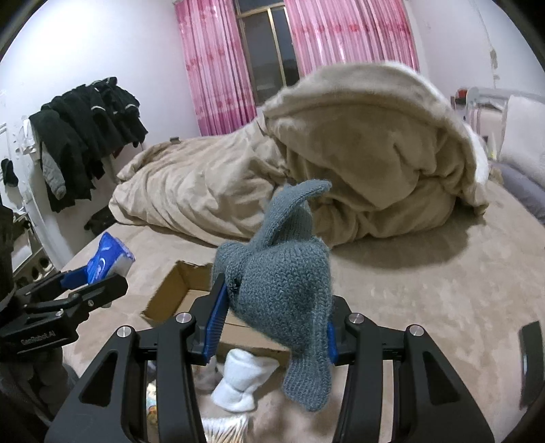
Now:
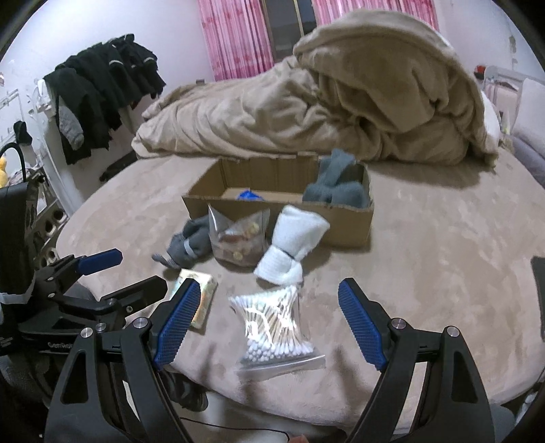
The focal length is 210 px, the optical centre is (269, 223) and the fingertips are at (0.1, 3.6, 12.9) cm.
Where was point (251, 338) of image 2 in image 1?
out of view
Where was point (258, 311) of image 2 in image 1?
[213, 434]
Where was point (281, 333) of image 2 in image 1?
out of view
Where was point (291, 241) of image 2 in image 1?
[239, 382]
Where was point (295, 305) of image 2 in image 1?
[245, 432]
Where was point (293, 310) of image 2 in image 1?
[243, 435]
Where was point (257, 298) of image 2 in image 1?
[212, 424]
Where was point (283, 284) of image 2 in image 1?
[235, 411]
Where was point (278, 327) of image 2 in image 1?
out of view
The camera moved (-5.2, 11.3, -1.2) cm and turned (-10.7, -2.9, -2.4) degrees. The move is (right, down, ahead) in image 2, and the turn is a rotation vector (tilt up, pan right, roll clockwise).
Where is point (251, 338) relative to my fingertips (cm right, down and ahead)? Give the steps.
In image 1: out of view, so can't triangulate
Depth by eye: about 17.0 cm
Right of the camera: about -1.6 cm
Down from the camera: about 10.5 cm
Offset = (right, down, depth) - fingertips = (-1.6, 10.5, 17.0) - (0.1, 3.6, 12.9) = (-1.7, 6.9, 4.1) cm
Is that point where the fingertips would close? no
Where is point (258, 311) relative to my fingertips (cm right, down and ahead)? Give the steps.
In image 1: (213, 434)
Lens distortion: too large to triangulate
Depth by eye: about 18.9 cm
Right of the camera: about -1.1 cm
Down from the camera: about 8.5 cm
Offset = (right, down, depth) - fingertips = (-1.1, 8.5, 18.9) - (0.1, 3.6, 12.9) = (-1.2, 4.9, 6.0) cm
Is that point where the fingertips would close? no
